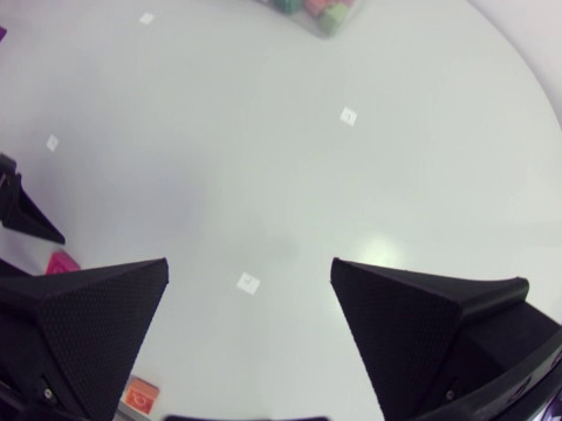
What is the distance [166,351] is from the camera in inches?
9.06

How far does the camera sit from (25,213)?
14.8cm

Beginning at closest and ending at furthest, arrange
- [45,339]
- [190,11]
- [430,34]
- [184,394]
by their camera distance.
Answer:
1. [45,339]
2. [184,394]
3. [190,11]
4. [430,34]

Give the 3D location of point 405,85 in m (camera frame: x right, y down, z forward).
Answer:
(0.157, -0.148, 0.275)

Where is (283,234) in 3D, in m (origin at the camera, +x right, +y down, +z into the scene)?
(0.003, 0.023, 0.250)

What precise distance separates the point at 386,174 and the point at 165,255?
0.781 ft

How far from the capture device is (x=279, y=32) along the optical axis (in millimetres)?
260

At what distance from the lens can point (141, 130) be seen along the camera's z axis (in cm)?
23.9

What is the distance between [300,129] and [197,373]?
10.84 inches

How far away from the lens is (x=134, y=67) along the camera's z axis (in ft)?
0.79

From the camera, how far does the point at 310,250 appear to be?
0.826 feet

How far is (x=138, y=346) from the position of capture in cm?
7.4

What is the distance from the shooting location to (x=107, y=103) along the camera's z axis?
23.5cm

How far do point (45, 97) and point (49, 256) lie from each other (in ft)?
0.69

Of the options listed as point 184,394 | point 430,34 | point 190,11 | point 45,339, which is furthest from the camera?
point 430,34

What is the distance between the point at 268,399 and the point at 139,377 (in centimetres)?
14.5

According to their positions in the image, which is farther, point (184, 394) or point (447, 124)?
point (447, 124)

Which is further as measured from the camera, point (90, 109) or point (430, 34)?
point (430, 34)

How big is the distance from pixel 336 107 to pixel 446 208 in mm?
175

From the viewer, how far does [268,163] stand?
251 millimetres

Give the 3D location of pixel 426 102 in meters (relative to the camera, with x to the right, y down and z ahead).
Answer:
(0.186, -0.130, 0.277)

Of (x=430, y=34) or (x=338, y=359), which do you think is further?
(x=430, y=34)

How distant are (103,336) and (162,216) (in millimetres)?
199
